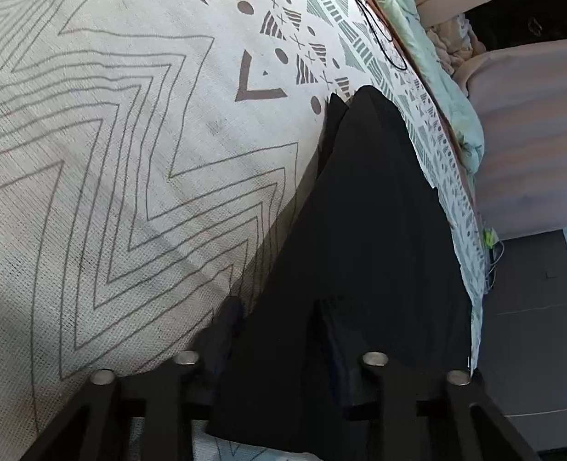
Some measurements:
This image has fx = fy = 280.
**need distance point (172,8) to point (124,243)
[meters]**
Roughly 0.134 meters.

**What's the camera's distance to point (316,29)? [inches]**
10.5 inches from the camera.

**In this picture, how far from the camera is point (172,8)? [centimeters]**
It's 11.4 centimeters away.

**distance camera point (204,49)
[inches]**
5.0 inches.

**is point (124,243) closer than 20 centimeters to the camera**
Yes

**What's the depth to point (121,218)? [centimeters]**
I'd say 8.7 centimeters.

